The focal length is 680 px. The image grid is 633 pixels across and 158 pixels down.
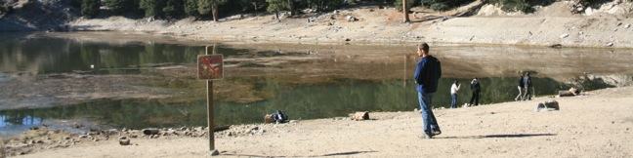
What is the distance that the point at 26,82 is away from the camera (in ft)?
127

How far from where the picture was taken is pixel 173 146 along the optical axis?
16156 millimetres

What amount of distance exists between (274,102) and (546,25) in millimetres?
42579

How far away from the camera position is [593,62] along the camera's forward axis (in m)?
46.3

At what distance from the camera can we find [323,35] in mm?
77750

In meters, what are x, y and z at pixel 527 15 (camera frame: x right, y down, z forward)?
(21.80, -6.59, 70.44)

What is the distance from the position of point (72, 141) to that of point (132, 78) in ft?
70.9

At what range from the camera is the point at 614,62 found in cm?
4584

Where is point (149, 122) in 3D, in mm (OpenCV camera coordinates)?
(-6123, 1598, 25125)

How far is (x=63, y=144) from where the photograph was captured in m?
19.1

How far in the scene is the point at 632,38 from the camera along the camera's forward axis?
57156 mm

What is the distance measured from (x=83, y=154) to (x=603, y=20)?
56.7m

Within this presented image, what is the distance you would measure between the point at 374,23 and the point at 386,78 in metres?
40.1

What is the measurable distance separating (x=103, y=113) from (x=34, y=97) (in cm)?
704

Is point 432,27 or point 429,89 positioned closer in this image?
point 429,89

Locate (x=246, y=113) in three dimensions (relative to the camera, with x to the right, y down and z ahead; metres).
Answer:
(-2.77, 1.37, 27.09)

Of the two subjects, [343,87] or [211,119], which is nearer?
[211,119]

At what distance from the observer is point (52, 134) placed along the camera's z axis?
22203 millimetres

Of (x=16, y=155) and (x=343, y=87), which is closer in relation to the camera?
(x=16, y=155)

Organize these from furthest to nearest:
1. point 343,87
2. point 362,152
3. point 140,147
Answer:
point 343,87
point 140,147
point 362,152

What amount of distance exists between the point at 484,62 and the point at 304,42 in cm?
2895

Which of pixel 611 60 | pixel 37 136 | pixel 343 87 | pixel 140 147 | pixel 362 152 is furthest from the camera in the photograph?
pixel 611 60

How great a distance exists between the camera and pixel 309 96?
32438 mm
